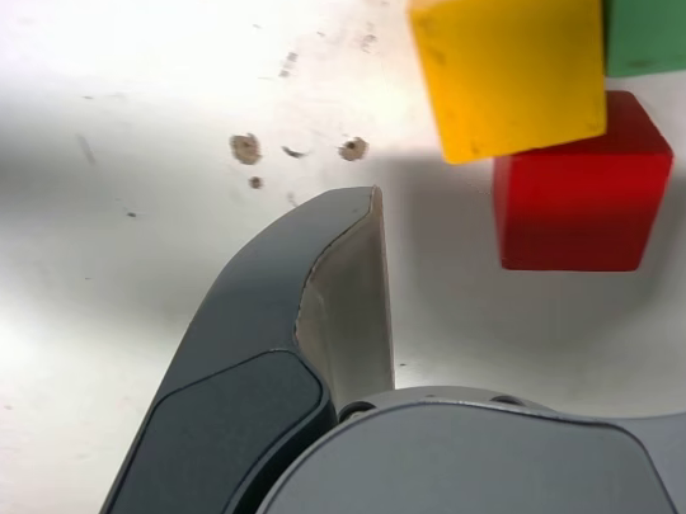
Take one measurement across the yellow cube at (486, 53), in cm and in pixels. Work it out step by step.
Physical size ≈ 3.9 cm
Edge pixels: (423, 67), (602, 28)
Size in pixels = √((602 - 423)² + (67 - 28)²) = 183 px
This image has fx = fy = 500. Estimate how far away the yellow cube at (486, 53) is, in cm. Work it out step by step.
Distance from the camera = focal length · physical size / size in pixels = 500 · 3.9 / 183 = 10.7 cm
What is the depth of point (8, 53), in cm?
16.8
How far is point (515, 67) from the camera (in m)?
0.11
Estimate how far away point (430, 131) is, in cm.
16.9
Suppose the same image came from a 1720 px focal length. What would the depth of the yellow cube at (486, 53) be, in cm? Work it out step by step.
Distance from the camera = focal length · physical size / size in pixels = 1720 · 3.9 / 183 = 36.7 cm
